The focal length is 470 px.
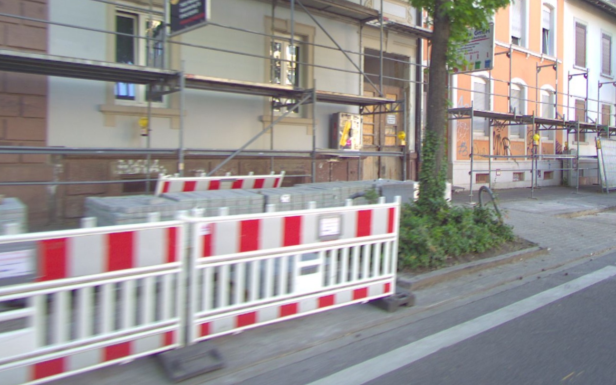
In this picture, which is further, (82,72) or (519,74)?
(519,74)

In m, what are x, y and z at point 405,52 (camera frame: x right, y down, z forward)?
(2.74, -3.78, 12.80)

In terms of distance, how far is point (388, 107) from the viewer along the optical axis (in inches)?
423

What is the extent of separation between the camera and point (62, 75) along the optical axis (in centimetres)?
795

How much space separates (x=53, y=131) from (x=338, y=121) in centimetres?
580

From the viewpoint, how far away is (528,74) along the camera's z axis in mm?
16774

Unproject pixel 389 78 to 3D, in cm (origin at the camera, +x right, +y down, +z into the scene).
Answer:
(244, -327, 1373)

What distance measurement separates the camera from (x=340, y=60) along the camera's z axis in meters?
11.5

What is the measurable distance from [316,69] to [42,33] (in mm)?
5587

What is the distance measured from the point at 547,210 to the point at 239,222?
785cm

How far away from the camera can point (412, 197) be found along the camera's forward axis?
7045 millimetres

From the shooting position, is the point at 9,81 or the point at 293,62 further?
the point at 293,62

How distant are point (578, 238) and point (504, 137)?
27.9ft

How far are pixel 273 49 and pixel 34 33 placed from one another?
15.4 feet

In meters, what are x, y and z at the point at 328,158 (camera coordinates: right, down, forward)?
(0.51, -0.79, 11.44)

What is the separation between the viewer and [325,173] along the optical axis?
37.4 feet

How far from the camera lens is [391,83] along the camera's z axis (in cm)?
1296

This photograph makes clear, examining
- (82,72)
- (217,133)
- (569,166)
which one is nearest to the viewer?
(82,72)

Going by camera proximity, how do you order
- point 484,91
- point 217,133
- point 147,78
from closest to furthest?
1. point 147,78
2. point 217,133
3. point 484,91

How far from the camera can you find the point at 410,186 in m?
8.11

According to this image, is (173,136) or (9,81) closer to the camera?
(9,81)

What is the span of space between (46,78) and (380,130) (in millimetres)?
8004

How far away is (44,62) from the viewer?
6.62 m
